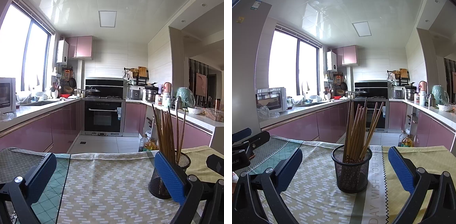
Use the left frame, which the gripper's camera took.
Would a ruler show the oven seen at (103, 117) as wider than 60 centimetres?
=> yes
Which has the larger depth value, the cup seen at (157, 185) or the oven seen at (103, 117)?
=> the oven
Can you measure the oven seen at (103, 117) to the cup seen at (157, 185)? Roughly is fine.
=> 226 centimetres
